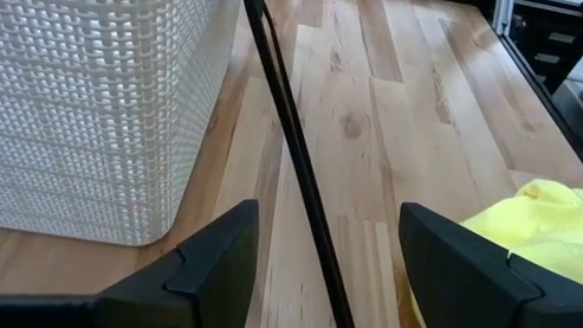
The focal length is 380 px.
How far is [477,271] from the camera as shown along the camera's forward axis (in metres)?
0.068

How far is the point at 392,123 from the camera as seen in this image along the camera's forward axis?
39.4cm

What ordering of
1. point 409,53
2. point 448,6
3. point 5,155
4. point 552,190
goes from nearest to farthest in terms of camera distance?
point 5,155, point 552,190, point 409,53, point 448,6

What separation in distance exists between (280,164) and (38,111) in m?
0.194

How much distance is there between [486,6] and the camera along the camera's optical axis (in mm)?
688

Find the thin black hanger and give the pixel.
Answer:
(292, 145)

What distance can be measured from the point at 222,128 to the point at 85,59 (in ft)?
0.673

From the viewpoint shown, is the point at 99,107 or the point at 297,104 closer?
the point at 99,107

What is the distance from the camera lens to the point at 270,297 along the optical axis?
0.241 meters

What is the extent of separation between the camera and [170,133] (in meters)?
0.186

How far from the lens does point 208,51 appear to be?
24.4 cm

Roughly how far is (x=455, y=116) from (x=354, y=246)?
9.04 inches

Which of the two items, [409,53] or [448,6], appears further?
[448,6]

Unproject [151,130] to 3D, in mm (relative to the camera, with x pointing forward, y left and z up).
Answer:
(171, 62, 15)

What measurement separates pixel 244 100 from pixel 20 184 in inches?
8.47

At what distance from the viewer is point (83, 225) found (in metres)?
0.225

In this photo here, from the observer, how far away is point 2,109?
15.9cm

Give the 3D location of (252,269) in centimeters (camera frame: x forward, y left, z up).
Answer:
(9.9, 1.0, -2.7)
